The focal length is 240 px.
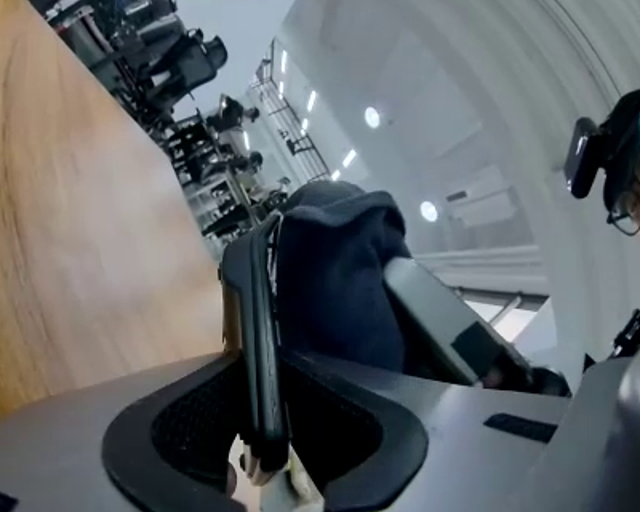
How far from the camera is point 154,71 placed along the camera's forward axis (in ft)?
4.52

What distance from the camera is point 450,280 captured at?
615.3 centimetres

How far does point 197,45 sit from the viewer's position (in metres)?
1.34

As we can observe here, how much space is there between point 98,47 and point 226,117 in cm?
203.8

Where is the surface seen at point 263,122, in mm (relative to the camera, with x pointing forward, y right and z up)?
(5953, -1433, 3704)

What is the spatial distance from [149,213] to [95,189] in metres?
0.20

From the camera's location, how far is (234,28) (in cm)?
270.9

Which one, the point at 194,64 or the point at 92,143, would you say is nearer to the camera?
the point at 92,143

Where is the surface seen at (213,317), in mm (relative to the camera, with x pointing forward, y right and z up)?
(616, -285, -177)

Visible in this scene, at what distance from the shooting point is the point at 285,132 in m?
6.24

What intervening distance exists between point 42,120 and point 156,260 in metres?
0.32

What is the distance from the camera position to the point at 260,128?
5.95 metres

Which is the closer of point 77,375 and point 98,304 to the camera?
point 77,375

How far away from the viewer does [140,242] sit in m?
0.36

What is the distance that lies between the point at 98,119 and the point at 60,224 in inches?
13.86

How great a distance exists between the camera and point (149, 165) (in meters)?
0.58

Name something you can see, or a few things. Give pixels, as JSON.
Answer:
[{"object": "calculator", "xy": [260, 304]}]

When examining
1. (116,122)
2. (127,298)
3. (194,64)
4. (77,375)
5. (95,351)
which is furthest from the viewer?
(194,64)
